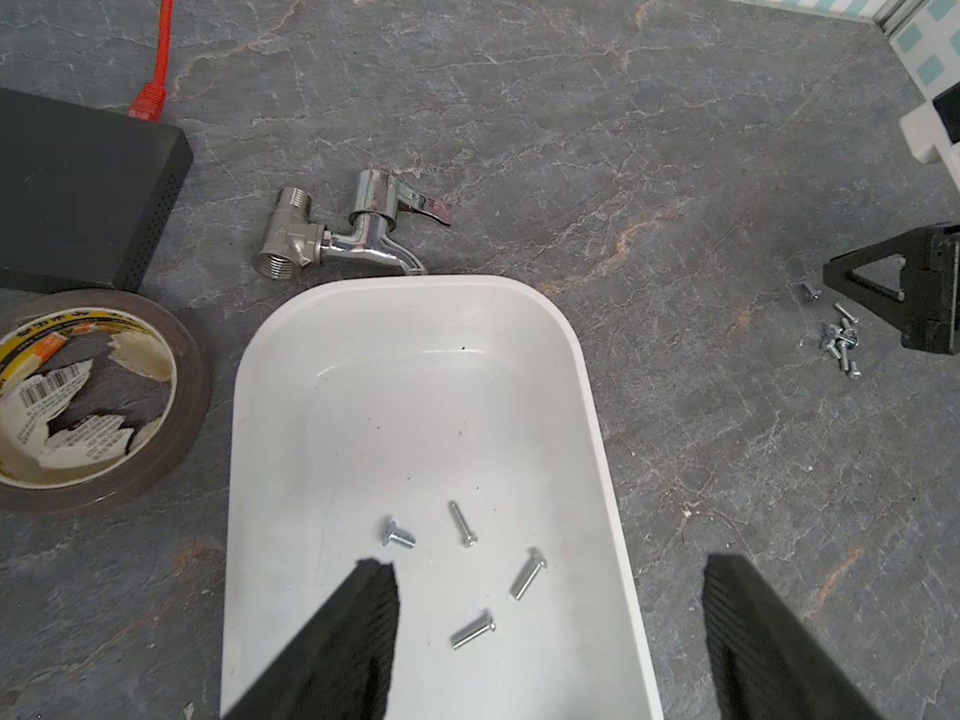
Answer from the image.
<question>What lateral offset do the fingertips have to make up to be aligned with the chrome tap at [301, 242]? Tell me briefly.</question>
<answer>Roughly 14.1 centimeters to the left.</answer>
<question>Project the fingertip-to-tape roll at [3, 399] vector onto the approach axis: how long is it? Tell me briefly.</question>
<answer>About 13.1 centimeters along the axis.</answer>
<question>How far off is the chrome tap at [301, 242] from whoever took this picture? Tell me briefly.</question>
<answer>Somewhere near 29.6 centimeters.</answer>
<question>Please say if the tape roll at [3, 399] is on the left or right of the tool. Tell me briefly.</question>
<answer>Easy: left.</answer>
